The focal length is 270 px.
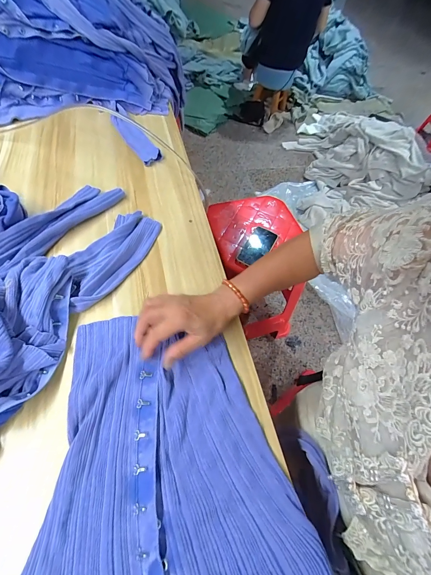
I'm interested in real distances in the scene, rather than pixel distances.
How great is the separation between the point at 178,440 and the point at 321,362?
0.970 m

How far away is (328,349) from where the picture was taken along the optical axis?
3.968 ft

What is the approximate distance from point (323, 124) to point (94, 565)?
8.577 feet

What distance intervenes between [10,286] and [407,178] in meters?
2.016

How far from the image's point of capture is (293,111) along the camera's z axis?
2.226 meters

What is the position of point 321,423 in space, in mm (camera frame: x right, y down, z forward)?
(171, 220, 444)

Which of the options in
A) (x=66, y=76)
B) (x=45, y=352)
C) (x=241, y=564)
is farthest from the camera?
(x=66, y=76)

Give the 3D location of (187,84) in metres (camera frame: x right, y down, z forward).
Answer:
(-0.222, -1.633, 2.199)

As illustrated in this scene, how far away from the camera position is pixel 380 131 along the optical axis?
1691 millimetres

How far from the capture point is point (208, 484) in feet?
1.087

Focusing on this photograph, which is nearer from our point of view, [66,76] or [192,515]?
[192,515]

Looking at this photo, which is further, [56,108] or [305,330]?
[305,330]

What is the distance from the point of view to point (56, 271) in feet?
1.357

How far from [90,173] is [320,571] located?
0.754m

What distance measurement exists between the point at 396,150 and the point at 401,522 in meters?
1.880

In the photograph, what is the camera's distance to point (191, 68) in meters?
2.246

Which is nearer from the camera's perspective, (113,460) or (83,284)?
(113,460)

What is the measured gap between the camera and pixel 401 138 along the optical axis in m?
1.608

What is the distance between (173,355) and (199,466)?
139 mm

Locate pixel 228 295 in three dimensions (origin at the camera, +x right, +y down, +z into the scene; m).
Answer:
(0.019, 0.012, 0.408)

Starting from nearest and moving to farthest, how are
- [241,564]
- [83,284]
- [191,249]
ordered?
[241,564]
[83,284]
[191,249]

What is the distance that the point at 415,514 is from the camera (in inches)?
9.12

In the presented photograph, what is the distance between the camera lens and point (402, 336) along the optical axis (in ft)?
0.845
